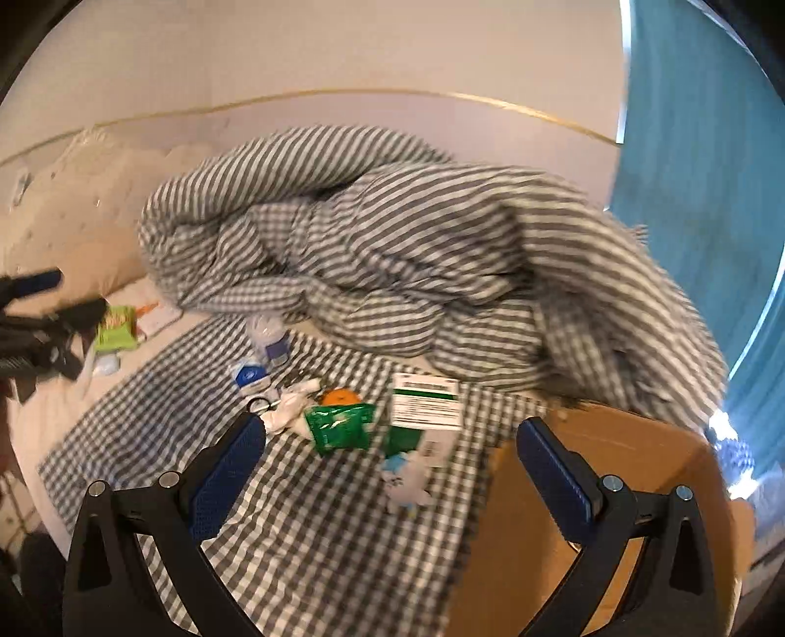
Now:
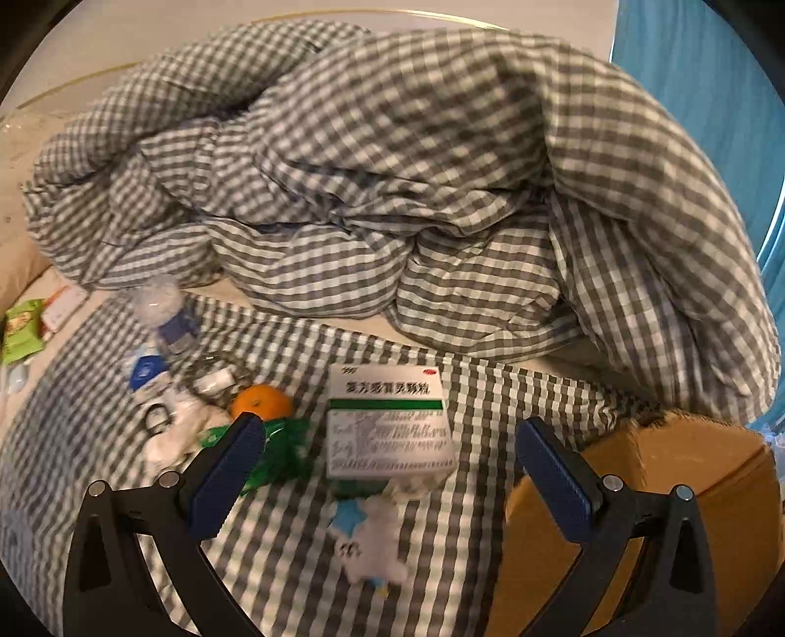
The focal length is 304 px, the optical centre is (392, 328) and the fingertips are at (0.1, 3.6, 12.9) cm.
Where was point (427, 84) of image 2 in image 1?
[457, 211]
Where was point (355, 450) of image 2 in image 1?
[403, 428]
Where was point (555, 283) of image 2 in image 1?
[537, 336]
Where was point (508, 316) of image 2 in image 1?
[506, 358]
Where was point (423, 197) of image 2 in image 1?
[453, 279]
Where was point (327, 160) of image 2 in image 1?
[395, 252]
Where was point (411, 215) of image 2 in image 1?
[445, 291]
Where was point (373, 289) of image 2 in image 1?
[418, 337]
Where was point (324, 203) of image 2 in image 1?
[390, 277]
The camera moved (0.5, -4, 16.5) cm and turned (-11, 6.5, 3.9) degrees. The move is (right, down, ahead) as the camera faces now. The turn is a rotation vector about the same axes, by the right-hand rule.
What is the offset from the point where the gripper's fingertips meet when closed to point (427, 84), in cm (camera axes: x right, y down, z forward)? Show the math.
Match in image 1: (457, 211)
Lens distortion: too large to triangulate
Depth by eye ~ 17.2 cm
Right of the camera ~ 2.6 cm
Down from the camera ~ -18.4 cm
Offset = (right, down, depth) - fingertips = (2.6, -18.4, 17.2) - (0.1, 3.6, 12.9) = (2.5, -22.0, 4.3) cm
Between the fingers? no
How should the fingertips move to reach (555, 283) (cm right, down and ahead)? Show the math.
Match in image 1: (537, 336)
Lens distortion: large, but it mostly cancels out here
Corrected for the turn = (537, 336) rotated by (11, -6.5, -3.9) degrees = (497, 270)
Parallax in x = 497 - 555 = -58 px
Pixels from centre = 497 - 392 = 105 px
Depth = (focal length * move right - pixels from centre * move ahead) / parallax = (304 * 0.5 - 105 * 16.5) / (-58) = (152 - 1732.5) / (-58) = -1580.5 / (-58) = 27.2 cm
Right of the camera ~ 16.3 cm
Down from the camera ~ -4.5 cm
Offset = (right, down, depth) - fingertips = (16.3, -4.5, 27.2) - (0.1, 3.6, 12.9) = (16.2, -8.1, 14.3) cm
Between the fingers? no
